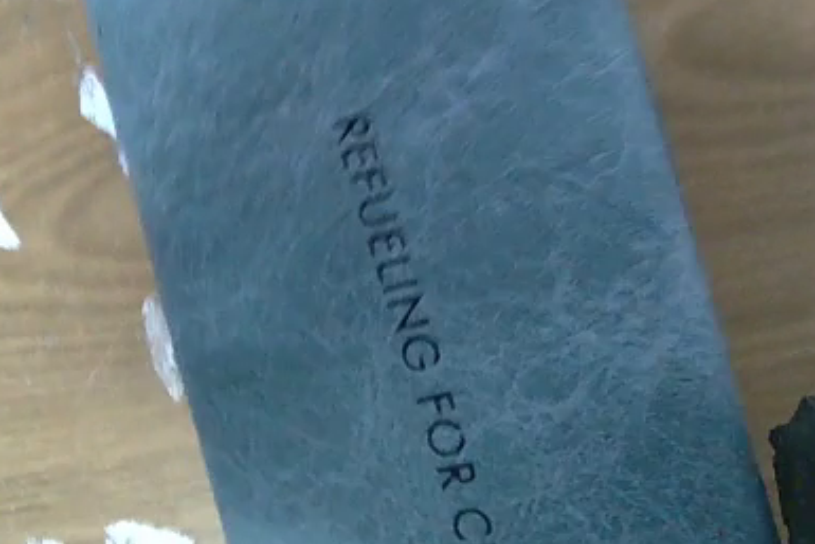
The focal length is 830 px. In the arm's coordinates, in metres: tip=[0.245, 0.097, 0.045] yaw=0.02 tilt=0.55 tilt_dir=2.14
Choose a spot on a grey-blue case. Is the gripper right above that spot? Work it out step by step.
Grey-blue case: pixel (451, 352)
Where the gripper would land: (383, 453)
Gap right in the image ≈ 0.008 m
Gap up in the image ≈ 0.013 m
Image right, in the arm's axes = (cos(yaw), sin(yaw)) = (cos(0.02), sin(0.02)) = (1.000, 0.020)
Image up, in the arm's axes = (-sin(yaw), cos(yaw)) = (-0.020, 1.000)
Move = gap right × image right + gap up × image up = 0.008 × (1.000, 0.020) + 0.013 × (-0.020, 1.000) = (0.008, 0.013) m
Target = tip + move = (0.245, 0.097) + (0.008, 0.013) = (0.253, 0.110) m
Length of the move = √(0.008² + 0.013²) = 0.015 m
Lined up (within 0.02 m)? 0.015 < 0.02, so yes
